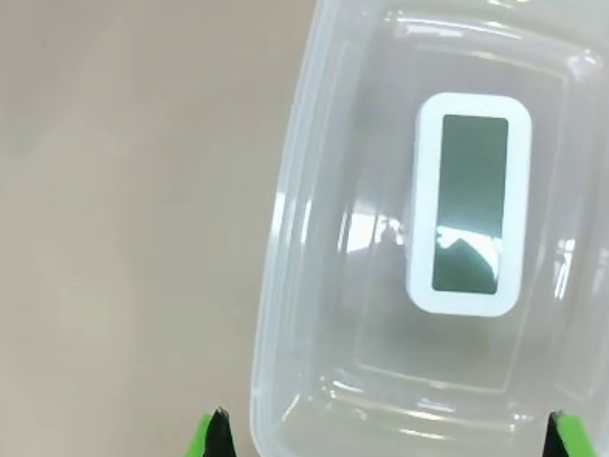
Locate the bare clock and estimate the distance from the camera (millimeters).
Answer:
[470,205], 325 millimeters

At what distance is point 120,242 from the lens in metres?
0.396

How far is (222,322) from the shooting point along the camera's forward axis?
1.239 feet

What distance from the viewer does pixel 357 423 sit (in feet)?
1.172

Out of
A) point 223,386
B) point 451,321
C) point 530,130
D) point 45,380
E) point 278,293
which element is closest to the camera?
point 278,293

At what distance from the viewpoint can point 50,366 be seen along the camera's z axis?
1.366 ft

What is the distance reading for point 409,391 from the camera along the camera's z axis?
1.150 feet

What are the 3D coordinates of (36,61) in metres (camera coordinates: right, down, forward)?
(-0.220, -0.139, 0.416)

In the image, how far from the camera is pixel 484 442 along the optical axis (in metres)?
0.332

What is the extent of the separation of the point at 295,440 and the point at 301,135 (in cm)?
17.5

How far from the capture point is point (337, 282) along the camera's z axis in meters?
0.357

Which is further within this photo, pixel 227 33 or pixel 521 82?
pixel 227 33

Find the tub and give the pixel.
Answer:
(310, 270)

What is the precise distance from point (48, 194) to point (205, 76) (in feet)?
0.511

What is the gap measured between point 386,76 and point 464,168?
0.250ft

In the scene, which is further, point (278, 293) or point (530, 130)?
point (530, 130)

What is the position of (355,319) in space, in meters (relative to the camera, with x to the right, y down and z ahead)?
(0.032, 0.058, 0.356)

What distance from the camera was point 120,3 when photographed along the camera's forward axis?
1.299 feet

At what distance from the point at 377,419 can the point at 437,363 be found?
55 mm
